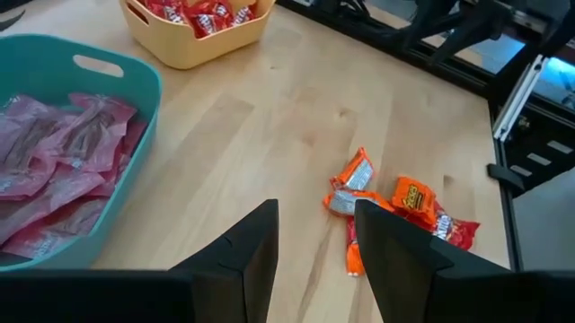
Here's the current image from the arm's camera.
**Poking the orange packet at (354, 178) so it drifts away from the red pack at (68, 223): left or right side, as the camera sees it?**
Left

**Is the pixel column number of the red pack at (68, 223) higher than that of the image's centre column?**
No

